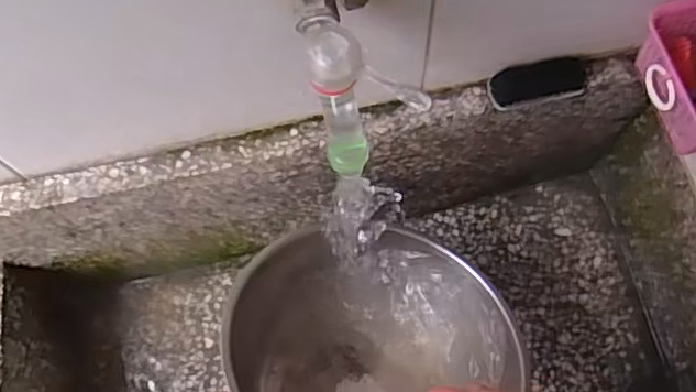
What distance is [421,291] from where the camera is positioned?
1.863 feet

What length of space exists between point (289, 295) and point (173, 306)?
0.19 m

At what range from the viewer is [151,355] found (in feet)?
2.25

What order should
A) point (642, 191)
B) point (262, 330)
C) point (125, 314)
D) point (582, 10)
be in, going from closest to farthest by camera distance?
1. point (582, 10)
2. point (262, 330)
3. point (642, 191)
4. point (125, 314)

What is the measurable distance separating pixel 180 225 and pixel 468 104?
0.28 meters

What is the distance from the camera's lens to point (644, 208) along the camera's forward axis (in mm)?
630

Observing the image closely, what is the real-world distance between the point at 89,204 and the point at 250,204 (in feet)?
0.43

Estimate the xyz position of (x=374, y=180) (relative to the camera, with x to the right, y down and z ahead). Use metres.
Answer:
(0.025, -0.015, 0.609)

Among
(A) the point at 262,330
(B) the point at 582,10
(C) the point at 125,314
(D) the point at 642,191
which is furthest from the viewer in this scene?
(C) the point at 125,314

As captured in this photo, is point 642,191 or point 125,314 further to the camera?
point 125,314

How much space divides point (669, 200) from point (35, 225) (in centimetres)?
55.5

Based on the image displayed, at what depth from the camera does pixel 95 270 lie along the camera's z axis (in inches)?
26.22

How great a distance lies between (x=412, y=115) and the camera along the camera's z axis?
53.6cm

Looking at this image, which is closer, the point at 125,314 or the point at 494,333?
the point at 494,333

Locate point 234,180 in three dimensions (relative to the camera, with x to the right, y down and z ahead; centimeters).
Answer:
(-9.4, -1.3, 55.1)

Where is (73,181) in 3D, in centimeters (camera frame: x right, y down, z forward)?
(-21.8, -1.2, 53.3)

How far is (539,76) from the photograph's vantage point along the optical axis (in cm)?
52.6

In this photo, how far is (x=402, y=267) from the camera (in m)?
0.58

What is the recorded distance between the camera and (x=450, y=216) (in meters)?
0.72

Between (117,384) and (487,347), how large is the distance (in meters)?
0.39

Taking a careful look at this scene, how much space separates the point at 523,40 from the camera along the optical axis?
0.53 m

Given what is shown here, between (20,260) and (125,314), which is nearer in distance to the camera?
(20,260)

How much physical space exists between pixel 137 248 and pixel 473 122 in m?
0.34
